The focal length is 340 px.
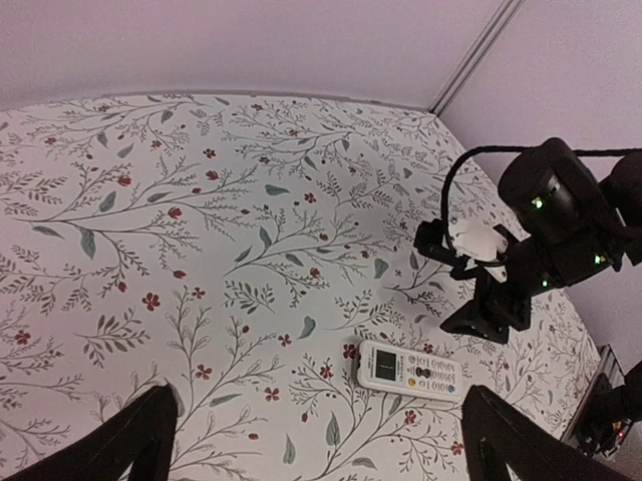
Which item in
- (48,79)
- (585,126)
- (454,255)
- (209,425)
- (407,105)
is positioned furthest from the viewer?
(407,105)

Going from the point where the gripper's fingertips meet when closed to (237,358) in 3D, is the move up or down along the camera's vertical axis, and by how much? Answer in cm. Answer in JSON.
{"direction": "down", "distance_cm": 5.6}

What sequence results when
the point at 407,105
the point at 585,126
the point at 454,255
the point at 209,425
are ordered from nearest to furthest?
the point at 209,425
the point at 454,255
the point at 585,126
the point at 407,105

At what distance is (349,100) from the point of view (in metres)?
0.666

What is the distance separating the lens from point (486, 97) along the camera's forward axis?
736 mm

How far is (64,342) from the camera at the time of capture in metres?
0.225

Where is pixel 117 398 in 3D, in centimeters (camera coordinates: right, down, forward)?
(-16.1, 13.1, 22.1)

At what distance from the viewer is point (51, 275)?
0.249 meters

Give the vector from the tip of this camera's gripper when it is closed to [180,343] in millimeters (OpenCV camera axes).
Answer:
(-120, 41, 178)

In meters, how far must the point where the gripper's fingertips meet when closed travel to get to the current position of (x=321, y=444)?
0.216

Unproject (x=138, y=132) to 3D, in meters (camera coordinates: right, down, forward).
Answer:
(-0.232, -0.133, 0.389)

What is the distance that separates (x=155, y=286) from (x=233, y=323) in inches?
3.16

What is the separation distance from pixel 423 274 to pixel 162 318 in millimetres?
324

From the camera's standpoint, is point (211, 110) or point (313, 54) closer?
point (211, 110)

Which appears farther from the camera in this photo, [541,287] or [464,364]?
[464,364]

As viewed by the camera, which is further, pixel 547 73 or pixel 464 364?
pixel 547 73

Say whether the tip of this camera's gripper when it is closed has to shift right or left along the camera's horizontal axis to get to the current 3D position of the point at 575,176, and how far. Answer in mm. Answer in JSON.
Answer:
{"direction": "right", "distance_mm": 188}

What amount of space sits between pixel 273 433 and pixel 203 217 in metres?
0.229

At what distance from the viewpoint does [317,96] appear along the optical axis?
24.83 inches

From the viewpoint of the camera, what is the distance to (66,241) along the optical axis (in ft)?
0.899

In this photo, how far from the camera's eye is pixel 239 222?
0.371m

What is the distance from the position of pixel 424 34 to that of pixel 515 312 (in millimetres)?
594

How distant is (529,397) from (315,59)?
0.652 metres

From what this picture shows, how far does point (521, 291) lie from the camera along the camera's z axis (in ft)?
0.938

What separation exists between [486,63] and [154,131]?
30.07 inches

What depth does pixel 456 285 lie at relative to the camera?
1.488 ft

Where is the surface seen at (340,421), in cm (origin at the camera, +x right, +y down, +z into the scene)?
(2.0, 17.1, 28.3)
